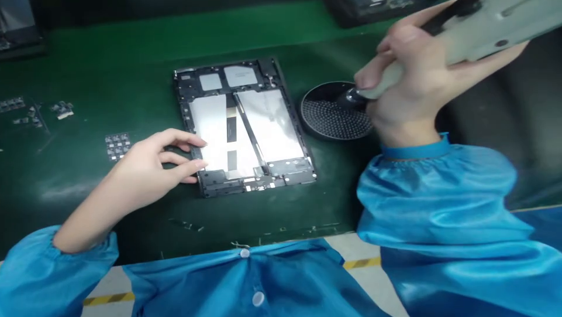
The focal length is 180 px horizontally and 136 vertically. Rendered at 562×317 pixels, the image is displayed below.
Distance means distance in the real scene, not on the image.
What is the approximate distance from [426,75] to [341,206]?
0.211m

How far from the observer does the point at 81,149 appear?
0.604 feet

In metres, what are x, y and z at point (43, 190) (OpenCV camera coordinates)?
(-0.333, 0.063, 0.160)

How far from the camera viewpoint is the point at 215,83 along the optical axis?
0.812ft

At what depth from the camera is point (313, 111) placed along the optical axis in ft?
1.016

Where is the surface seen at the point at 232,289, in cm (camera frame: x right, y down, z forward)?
(-6.9, 25.4, 26.2)

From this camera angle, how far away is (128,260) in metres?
0.187

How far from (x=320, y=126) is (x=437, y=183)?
14.2 centimetres

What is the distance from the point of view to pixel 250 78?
269 mm

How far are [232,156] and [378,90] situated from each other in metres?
0.178

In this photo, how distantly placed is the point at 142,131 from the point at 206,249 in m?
0.241

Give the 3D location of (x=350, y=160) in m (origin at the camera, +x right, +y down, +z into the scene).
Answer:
(0.091, 0.004, 0.324)

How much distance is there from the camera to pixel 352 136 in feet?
1.050

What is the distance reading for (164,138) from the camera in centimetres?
17.3

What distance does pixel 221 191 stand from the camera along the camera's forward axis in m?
0.223

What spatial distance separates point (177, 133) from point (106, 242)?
0.616 feet

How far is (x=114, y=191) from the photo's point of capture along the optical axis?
0.408ft
